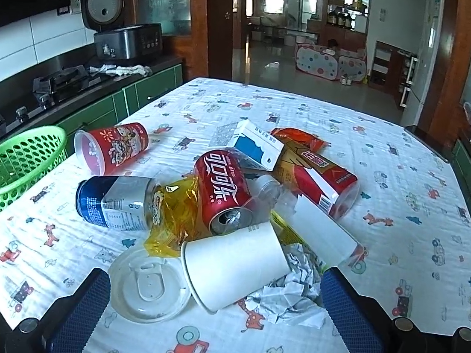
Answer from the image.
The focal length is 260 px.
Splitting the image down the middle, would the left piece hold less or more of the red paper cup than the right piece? more
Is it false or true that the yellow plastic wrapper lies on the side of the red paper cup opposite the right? false
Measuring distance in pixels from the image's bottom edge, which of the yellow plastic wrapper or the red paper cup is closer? the yellow plastic wrapper
